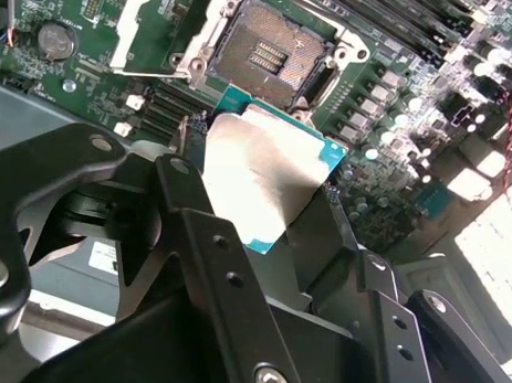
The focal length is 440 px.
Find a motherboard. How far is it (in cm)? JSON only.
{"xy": [390, 43], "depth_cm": 25.3}
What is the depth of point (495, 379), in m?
0.09
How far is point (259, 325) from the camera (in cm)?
7.2
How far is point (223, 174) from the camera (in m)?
0.15
